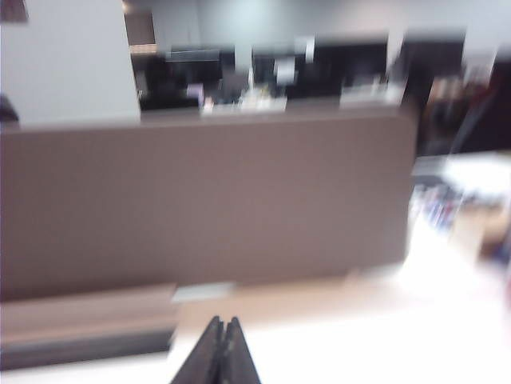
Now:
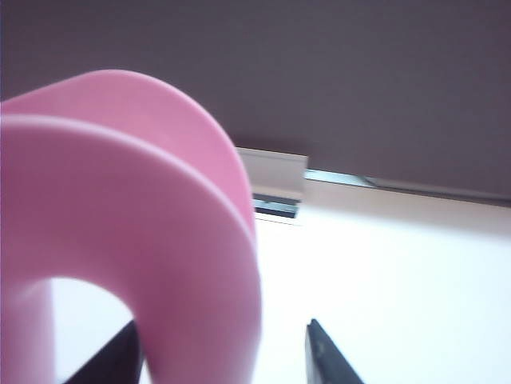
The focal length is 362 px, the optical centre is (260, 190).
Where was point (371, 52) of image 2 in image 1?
[202, 202]
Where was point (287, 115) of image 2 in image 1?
[146, 258]
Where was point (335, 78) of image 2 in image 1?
[179, 223]
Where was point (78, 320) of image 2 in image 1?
out of view
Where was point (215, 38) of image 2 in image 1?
[63, 212]
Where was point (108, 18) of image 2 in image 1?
out of view
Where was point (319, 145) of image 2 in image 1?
[181, 274]
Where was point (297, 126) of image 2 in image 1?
[158, 264]
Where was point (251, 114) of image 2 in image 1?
[113, 263]
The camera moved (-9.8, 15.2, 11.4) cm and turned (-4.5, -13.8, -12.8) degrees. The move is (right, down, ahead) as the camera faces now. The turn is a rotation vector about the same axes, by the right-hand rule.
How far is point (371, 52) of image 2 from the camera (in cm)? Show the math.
In image 1: (202, 202)
Lens distortion: small
With the camera's turn undone = (202, 202) rotated by (4.5, 13.8, 12.8) degrees = (291, 170)
Parallax in y = 170 - 52 = 118 px
Pixels from centre = 170 - 190 = -20 px
Depth = (focal length · move down - pixels from centre · move ahead) / parallax = (362 · 15.2 - (-20) · 11.4) / 118 = (5502.4 - (-228)) / 118 = 5730.4 / 118 = 48.6 cm
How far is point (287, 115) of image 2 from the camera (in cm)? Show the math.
In image 1: (146, 258)
Lens distortion: small
With the camera's turn undone = (146, 258) rotated by (4.5, 13.8, 12.8) degrees = (228, 211)
Parallax in y = 211 - 115 = 96 px
Pixels from centre = 211 - 190 = 21 px
Depth = (focal length · move down - pixels from centre · move ahead) / parallax = (362 · 15.2 - 21 · 11.4) / 96 = (5502.4 - 239.4) / 96 = 5263 / 96 = 54.8 cm
